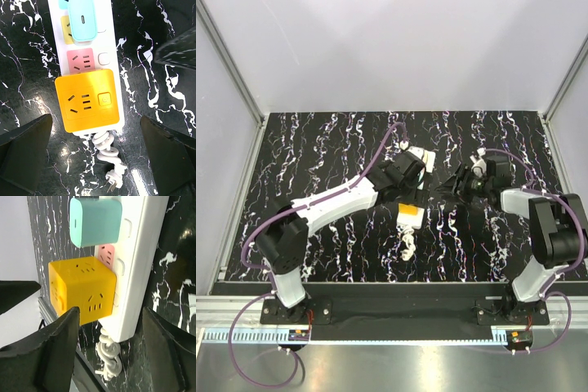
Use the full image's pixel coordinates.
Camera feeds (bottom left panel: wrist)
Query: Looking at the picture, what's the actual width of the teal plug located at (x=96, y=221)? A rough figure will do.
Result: approximately 5 cm
